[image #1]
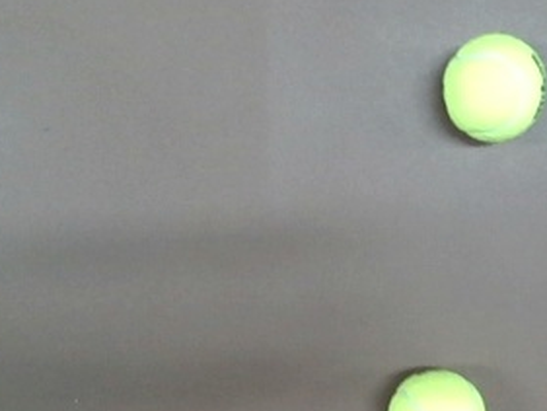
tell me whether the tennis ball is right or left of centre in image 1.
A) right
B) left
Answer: A
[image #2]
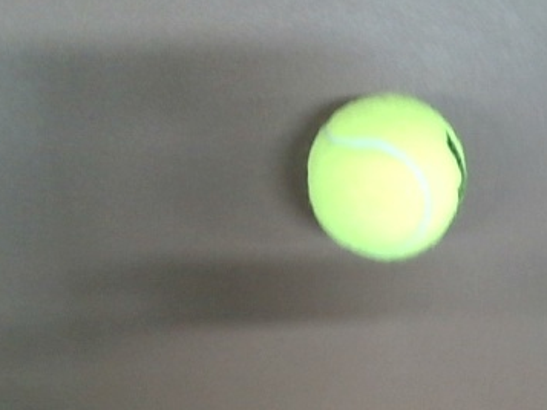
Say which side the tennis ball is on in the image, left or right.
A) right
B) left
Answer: A
